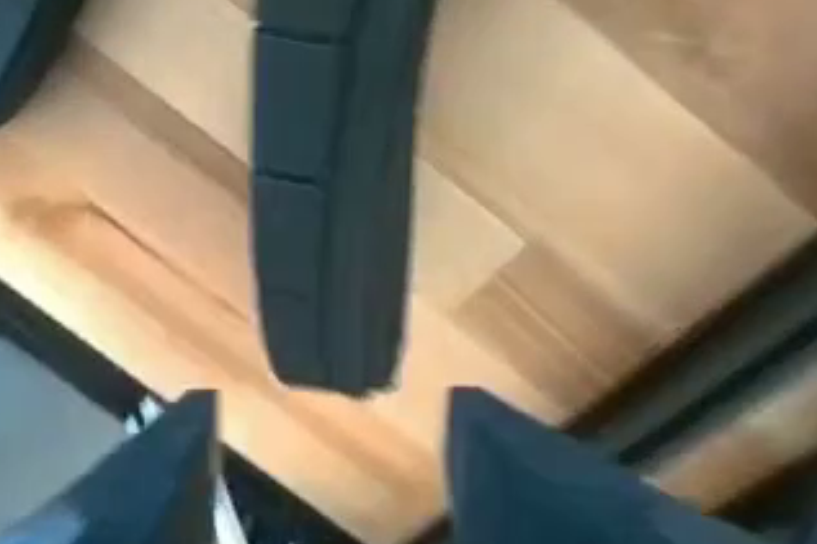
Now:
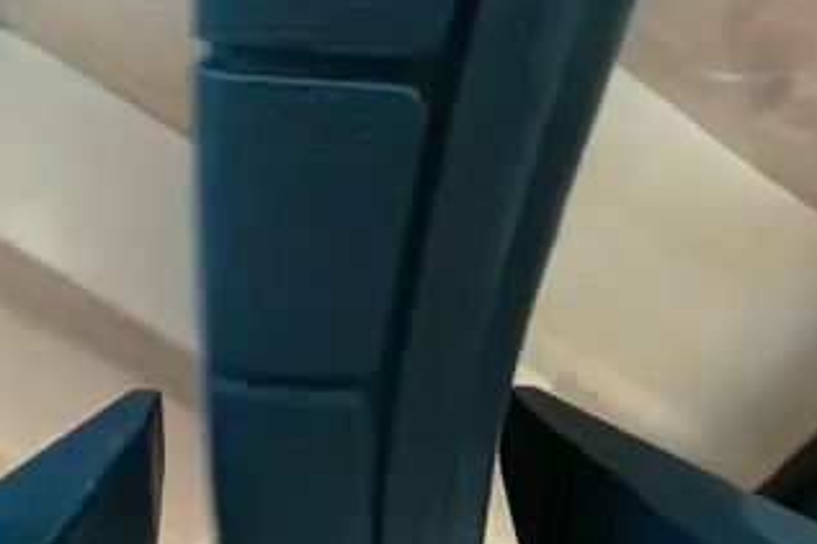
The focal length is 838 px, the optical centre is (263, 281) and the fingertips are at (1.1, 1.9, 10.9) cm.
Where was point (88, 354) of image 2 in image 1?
[212, 182]
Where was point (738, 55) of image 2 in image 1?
[667, 21]
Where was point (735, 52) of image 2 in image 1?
[666, 19]
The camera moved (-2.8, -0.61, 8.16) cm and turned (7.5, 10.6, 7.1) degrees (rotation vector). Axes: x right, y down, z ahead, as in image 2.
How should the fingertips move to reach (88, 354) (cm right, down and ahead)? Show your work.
In image 1: (212, 182)
Lens distortion: small
With the camera's turn undone = (212, 182) rotated by (-7.5, -10.6, -7.1) degrees = (48, 308)
Parallax in y = 308 - 354 = -46 px
Pixels from centre = 308 - 281 = 27 px
Depth = (focal length * move down - pixels from centre * move ahead) / parallax = (838 * (-0.61) - 27 * 8.16) / (-46) = (-511.18 - 220.32) / (-46) = -731.5 / (-46) = 15.9 cm
Right of the camera = (x - centre x) * depth / focal length = (88 - 263) * 15.9 / 838 = -3.3 cm
Down from the camera = (y - centre y) * depth / focal length = (354 - 281) * 15.9 / 838 = 1.4 cm
From the fingertips = (right, down, depth) - fingertips = (-3.3, 1.4, 15.9) - (1.1, 1.9, 10.9) = (-4.4, -0.5, 5.0) cm
Would the fingertips close on that exact spot? no
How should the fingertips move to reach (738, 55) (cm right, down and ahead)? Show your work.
In image 1: (667, 21)
Lens distortion: small
With the camera's turn undone = (667, 21) rotated by (-7.5, -10.6, -7.1) degrees = (456, 116)
Parallax in x = 456 - 738 = -282 px
Pixels from centre = 456 - 263 = 193 px
Depth = (focal length * move right - pixels from centre * move ahead) / parallax = (838 * (-2.8) - 193 * 8.16) / (-282) = (-2346.4 - 1574.88) / (-282) = -3921.28 / (-282) = 13.9 cm
Right of the camera = (x - centre x) * depth / focal length = (738 - 263) * 13.9 / 838 = 7.9 cm
Down from the camera = (y - centre y) * depth / focal length = (55 - 281) * 13.9 / 838 = -3.7 cm
From the fingertips = (right, down, depth) - fingertips = (7.9, -3.7, 13.9) - (1.1, 1.9, 10.9) = (6.8, -5.6, 3.0) cm
Would the fingertips close on that exact spot? no
